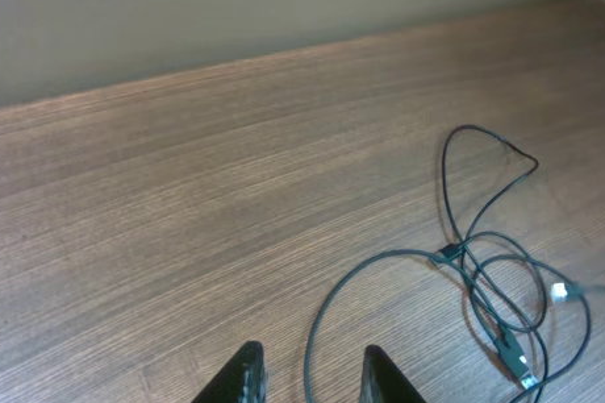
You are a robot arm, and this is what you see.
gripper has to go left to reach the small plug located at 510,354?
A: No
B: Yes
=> A
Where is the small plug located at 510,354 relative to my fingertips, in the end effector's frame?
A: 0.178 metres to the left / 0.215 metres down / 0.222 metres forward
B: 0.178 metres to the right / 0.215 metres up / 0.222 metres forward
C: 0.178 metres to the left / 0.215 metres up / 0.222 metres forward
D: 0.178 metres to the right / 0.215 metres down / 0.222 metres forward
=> D
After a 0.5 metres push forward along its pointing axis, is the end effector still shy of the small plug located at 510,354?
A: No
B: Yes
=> A
